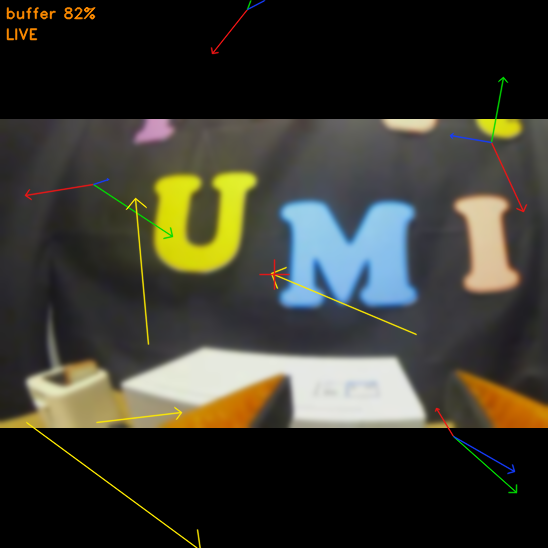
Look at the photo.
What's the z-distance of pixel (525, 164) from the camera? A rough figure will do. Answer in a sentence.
The distance between the camera and pixel (525, 164) comes out to 67 centimetres.
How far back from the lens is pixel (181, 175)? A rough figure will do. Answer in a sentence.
Measured from the camera, pixel (181, 175) is 95 centimetres away.
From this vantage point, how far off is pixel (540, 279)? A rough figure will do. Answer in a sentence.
The distance between the lens and pixel (540, 279) is 63 centimetres.
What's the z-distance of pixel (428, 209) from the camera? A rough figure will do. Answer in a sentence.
Pixel (428, 209) sits 75 centimetres from the camera.
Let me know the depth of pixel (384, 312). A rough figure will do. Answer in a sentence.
Pixel (384, 312) sits 77 centimetres from the camera.
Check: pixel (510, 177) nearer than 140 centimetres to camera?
yes
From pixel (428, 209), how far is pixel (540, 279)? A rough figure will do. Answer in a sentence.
The distance separating pixel (428, 209) and pixel (540, 279) is roughly 38 centimetres.
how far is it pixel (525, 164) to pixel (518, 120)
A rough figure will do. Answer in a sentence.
A string stretched from pixel (525, 164) to pixel (518, 120) would measure 19 centimetres.
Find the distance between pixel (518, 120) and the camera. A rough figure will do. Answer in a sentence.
Along the camera's viewing axis, pixel (518, 120) is 68 centimetres out.
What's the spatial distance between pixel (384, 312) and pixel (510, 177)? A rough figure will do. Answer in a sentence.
A straight line from pixel (384, 312) to pixel (510, 177) would be 56 centimetres long.
